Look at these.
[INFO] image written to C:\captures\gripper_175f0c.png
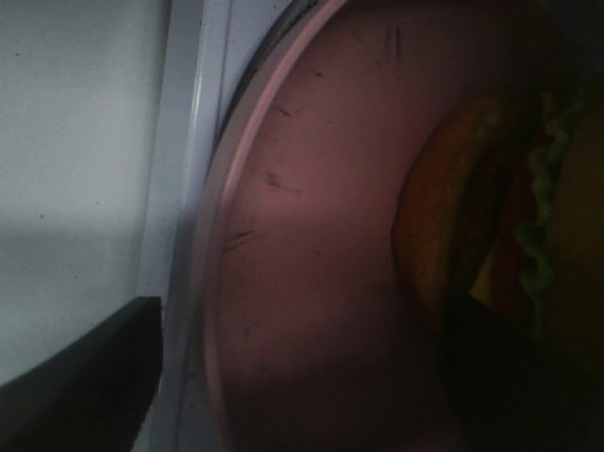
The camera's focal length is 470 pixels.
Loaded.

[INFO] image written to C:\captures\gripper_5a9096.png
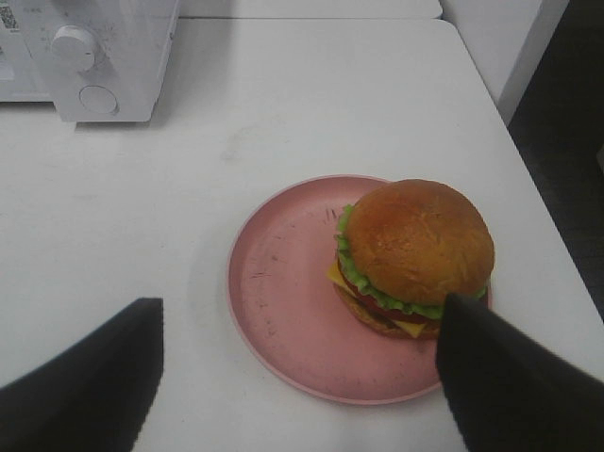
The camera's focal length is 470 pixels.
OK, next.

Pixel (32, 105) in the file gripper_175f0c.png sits 15.5 centimetres from the camera.
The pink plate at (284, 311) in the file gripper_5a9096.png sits 37.0 centimetres from the camera.
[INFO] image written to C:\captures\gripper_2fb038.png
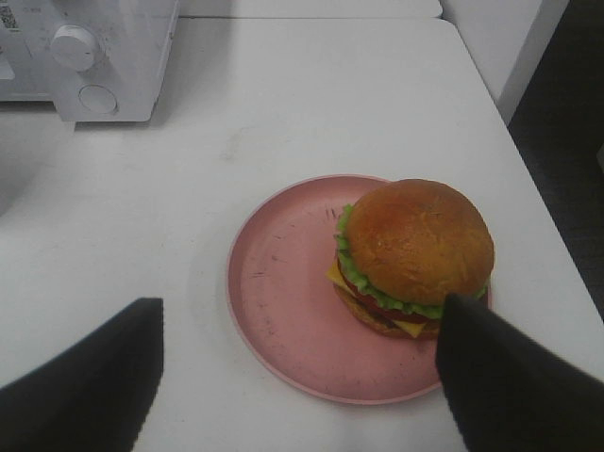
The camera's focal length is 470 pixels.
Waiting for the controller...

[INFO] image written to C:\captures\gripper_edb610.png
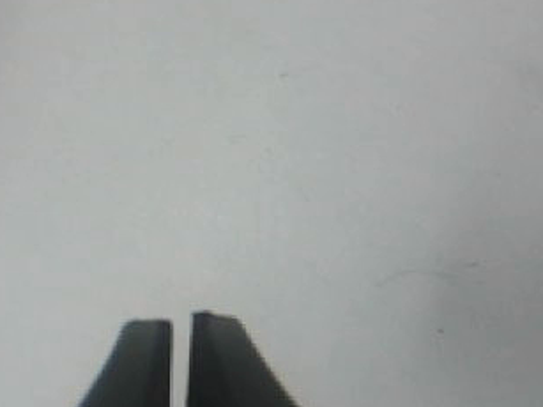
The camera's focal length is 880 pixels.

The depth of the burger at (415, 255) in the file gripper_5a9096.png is 29.9 centimetres.
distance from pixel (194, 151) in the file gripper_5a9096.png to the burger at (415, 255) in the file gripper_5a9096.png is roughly 28.6 centimetres
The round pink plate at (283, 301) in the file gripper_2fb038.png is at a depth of 37.5 centimetres.
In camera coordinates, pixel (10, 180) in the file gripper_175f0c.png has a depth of 15.3 centimetres.
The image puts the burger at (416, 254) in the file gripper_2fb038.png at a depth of 29.9 centimetres.
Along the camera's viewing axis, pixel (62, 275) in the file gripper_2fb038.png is 39.8 centimetres out.
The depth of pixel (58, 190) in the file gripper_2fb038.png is 46.0 centimetres.
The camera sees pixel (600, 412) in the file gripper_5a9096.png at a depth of 6.9 centimetres.
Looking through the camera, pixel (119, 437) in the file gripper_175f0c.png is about 9.4 centimetres away.
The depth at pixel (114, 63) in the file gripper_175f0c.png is 16.7 centimetres.
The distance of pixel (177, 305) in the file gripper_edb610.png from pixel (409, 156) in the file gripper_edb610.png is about 8.0 centimetres.
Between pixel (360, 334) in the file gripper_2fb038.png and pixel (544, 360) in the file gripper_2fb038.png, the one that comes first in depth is pixel (544, 360) in the file gripper_2fb038.png.
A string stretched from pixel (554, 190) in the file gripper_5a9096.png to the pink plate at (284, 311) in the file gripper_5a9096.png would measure 141.2 centimetres.
